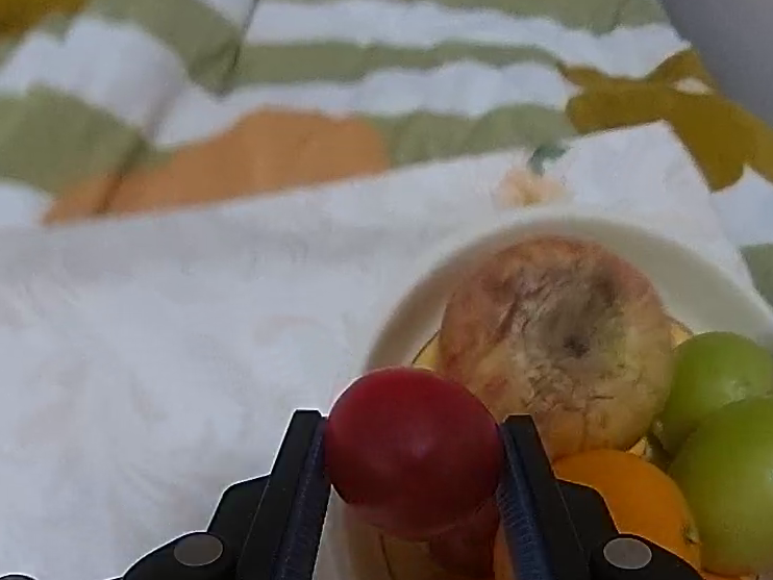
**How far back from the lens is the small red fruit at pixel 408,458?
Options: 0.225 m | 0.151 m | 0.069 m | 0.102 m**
0.102 m

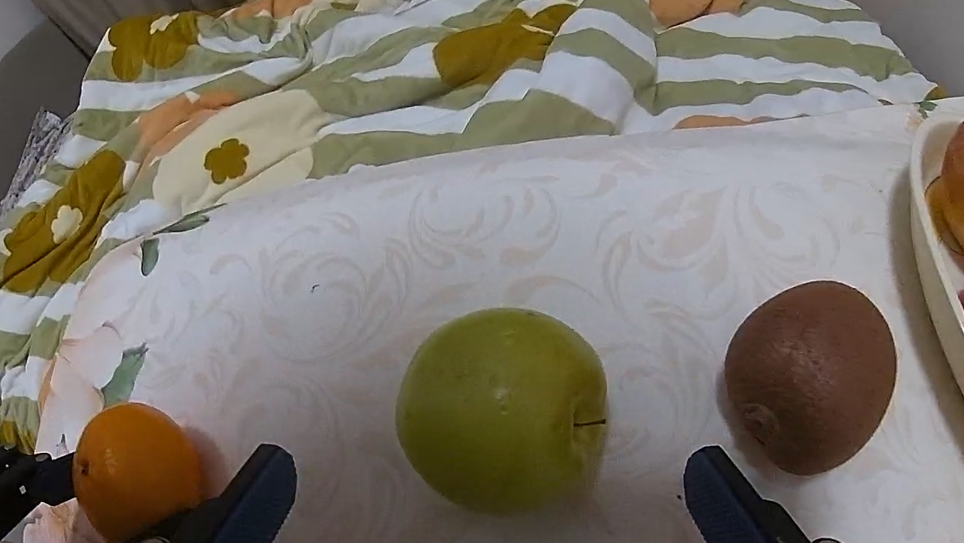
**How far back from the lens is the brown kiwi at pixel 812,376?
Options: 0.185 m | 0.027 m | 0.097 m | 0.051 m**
0.097 m

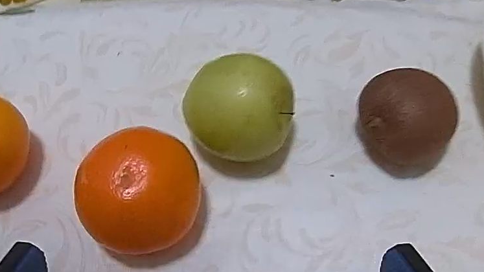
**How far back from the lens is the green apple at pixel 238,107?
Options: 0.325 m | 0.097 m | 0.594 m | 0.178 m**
0.178 m

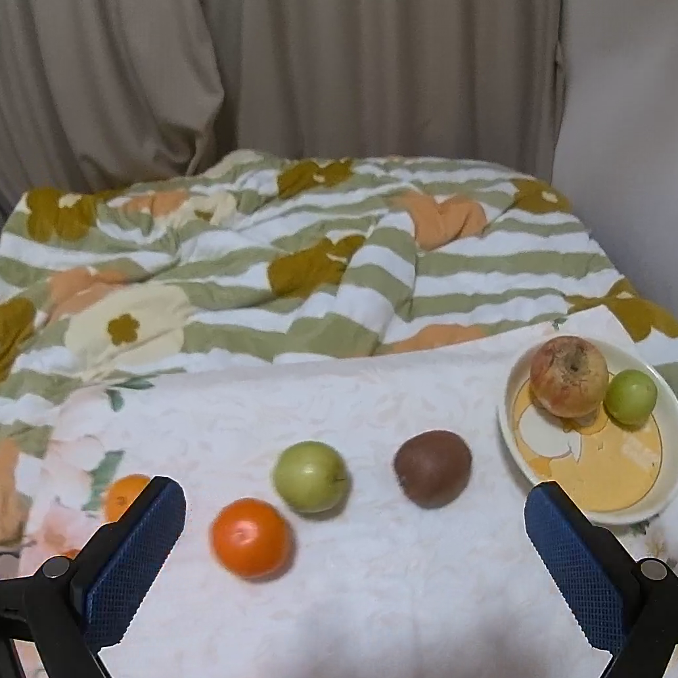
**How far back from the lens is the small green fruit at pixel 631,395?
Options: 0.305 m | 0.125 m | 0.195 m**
0.305 m

